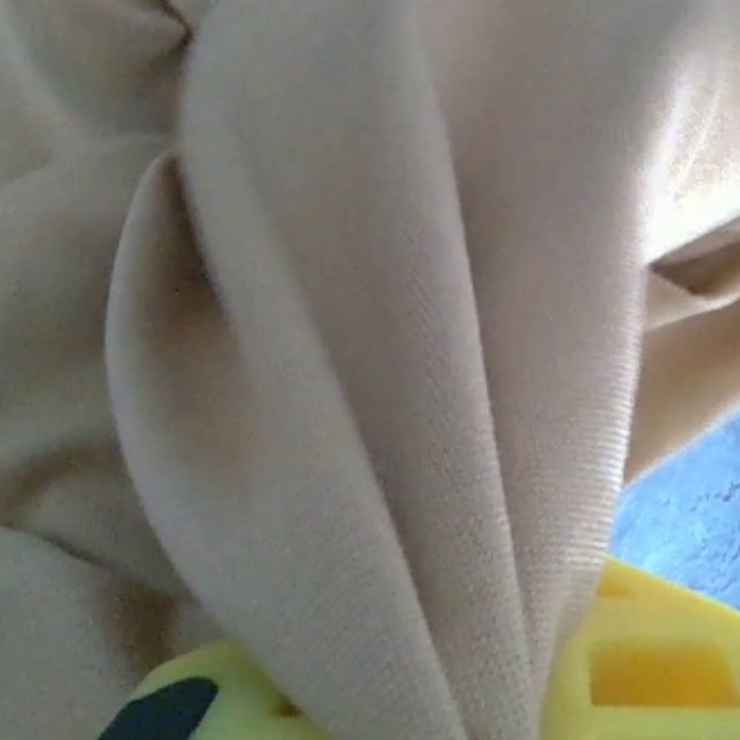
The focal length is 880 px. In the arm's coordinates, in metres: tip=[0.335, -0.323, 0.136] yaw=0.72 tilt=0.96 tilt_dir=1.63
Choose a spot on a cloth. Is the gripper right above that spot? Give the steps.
Cloth: at (259, 265)
Where the gripper would land: (133, 542)
Error right in the picture ~ -0.033 m, ignoring height (the point only appears right of the landing spot because of the viewpoint)
Error up in the picture ~ 0.029 m
Picture right, in the arm's axes = (cos(yaw), sin(yaw)) = (cos(0.72), sin(0.72)) = (0.752, 0.659)
Picture up, in the arm's axes = (-sin(yaw), cos(yaw)) = (-0.659, 0.752)
Move = error right * picture right + error up * picture up = -0.033 * (0.752, 0.659) + 0.029 * (-0.659, 0.752) = (-0.044, 0.000) m
New position = tip + move = (0.335, -0.323) + (-0.044, 0.000) = (0.291, -0.323) m
Length of the move = sqrt((-0.044)**2 + 0.000**2) = 0.044 m
Lined up (within 0.02 m)? 0.044 >= 0.02, so no
